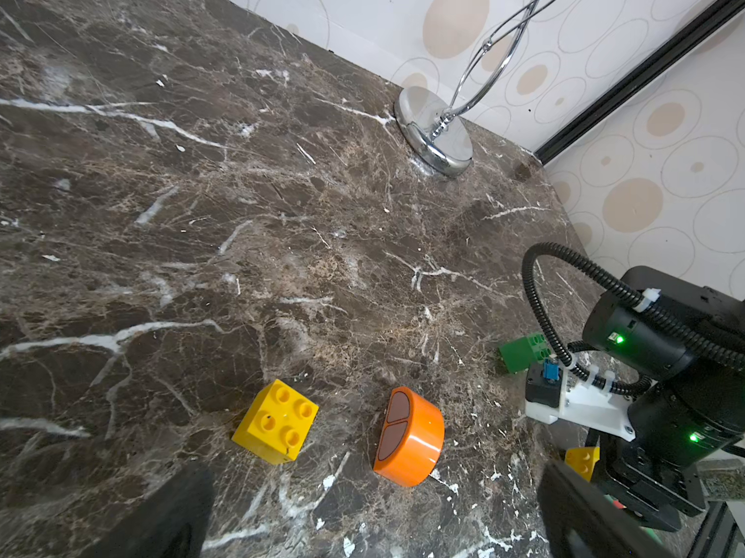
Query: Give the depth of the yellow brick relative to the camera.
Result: Approximately 0.183 meters.
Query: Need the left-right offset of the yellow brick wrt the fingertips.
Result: Left: 0.054 meters.
